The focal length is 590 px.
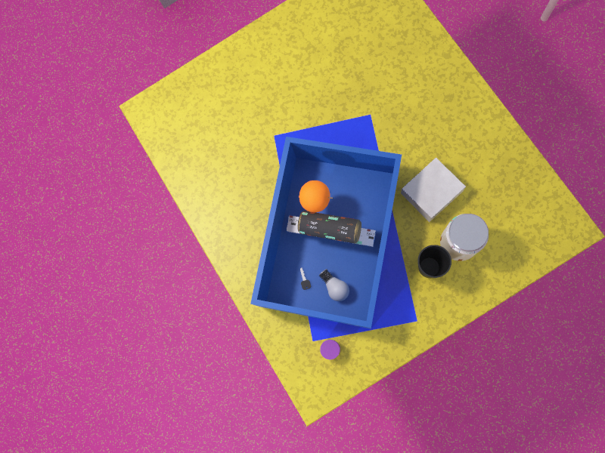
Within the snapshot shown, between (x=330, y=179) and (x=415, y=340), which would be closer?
(x=415, y=340)

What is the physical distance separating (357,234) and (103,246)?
142.5 cm

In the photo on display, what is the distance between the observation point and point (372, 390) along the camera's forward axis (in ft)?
7.007

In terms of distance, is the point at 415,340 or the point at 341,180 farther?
the point at 341,180

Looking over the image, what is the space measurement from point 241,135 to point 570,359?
1.445 meters

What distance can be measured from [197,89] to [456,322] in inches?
33.49

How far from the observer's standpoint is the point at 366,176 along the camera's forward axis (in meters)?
1.398

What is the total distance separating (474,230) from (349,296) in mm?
321

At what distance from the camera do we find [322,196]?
1.268 meters

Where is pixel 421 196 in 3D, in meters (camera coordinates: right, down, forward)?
(0.270, -0.068, 1.330)

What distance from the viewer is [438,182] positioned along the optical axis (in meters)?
1.332

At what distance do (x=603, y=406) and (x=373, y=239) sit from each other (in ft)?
4.234

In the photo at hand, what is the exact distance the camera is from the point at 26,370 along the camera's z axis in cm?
229.3

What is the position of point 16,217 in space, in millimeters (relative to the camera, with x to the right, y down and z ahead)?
(-1179, -36, 2419)

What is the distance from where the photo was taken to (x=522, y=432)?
2.053 meters

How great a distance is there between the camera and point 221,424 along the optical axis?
2173mm

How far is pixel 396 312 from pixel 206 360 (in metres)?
1.105

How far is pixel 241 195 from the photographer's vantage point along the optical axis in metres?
1.427

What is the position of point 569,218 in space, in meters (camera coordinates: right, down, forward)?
(0.606, -0.018, 1.331)

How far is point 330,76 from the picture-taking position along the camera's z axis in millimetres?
1459
